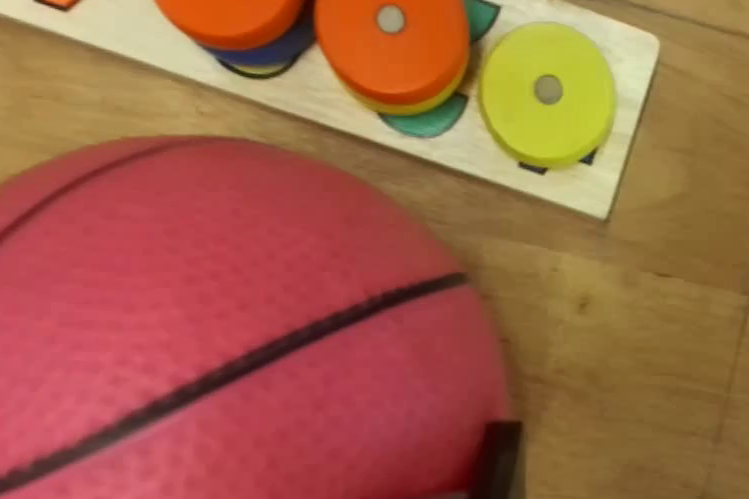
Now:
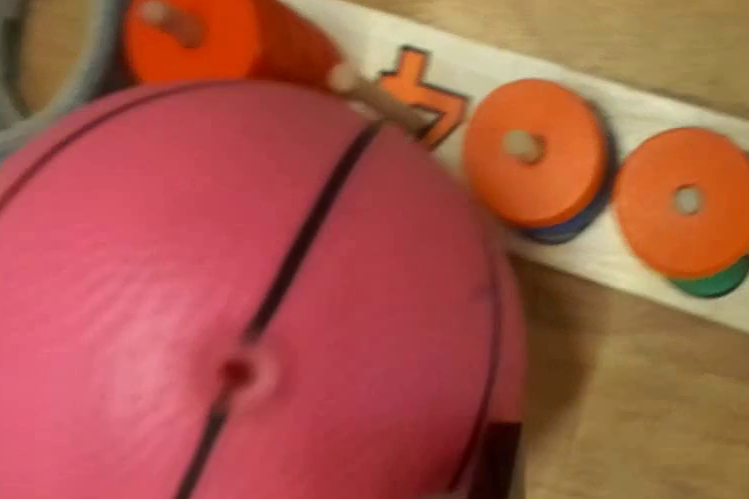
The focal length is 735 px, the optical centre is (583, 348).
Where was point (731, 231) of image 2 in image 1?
[437, 55]
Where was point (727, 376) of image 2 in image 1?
[450, 224]
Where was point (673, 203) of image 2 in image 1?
[376, 21]
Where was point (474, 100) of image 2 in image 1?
out of view
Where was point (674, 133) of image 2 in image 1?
out of view
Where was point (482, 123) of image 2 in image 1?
out of view
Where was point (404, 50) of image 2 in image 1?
out of view
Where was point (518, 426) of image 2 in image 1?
on the gripper
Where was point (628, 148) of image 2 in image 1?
out of view
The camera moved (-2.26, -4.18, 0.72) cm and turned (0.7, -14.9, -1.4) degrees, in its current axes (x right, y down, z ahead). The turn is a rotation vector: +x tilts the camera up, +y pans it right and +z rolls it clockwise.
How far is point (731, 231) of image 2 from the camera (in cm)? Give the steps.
Match in image 1: (437, 55)
Lens distortion: small
Without the rotation = (437, 55) rotated by (-0.7, 14.9, 1.4) degrees = (637, 69)
Parallax in y = 69 − 231 = -162 px
Pixels from centre = 69 − 348 = -279 px
Depth = (focal length × move down − pixels from centre × move ahead) ÷ parallax = (735 × (-4.18) − (-279) × 0.72) ÷ (-162) = (-3072.3 − (-200.88)) ÷ (-162) = -2871.42 ÷ (-162) = 17.7 cm
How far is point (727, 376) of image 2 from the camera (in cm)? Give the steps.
Match in image 1: (450, 224)
Lens distortion: small
Without the rotation = (450, 224) rotated by (-0.7, 14.9, 1.4) degrees = (646, 234)
Parallax in y = 234 − 376 = -142 px
Pixels from centre = 234 − 348 = -114 px
Depth = (focal length × move down − pixels from centre × move ahead) ÷ parallax = (735 × (-4.18) − (-114) × 0.72) ÷ (-142) = (-3072.3 − (-82.08)) ÷ (-142) = -2990.22 ÷ (-142) = 21.1 cm
